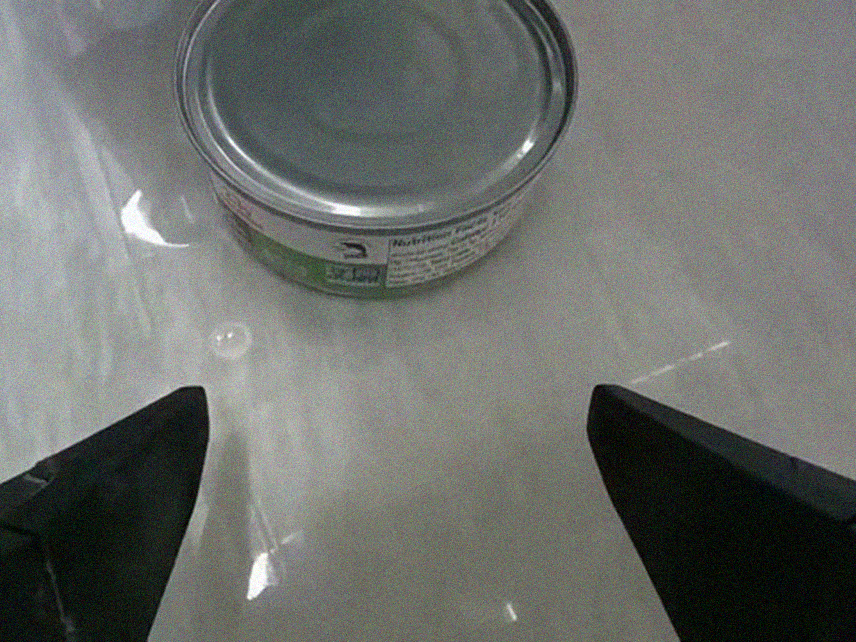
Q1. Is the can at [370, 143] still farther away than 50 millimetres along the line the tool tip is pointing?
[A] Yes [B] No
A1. B

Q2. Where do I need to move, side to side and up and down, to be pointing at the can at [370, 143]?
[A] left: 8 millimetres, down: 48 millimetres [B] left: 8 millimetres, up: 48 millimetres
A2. B

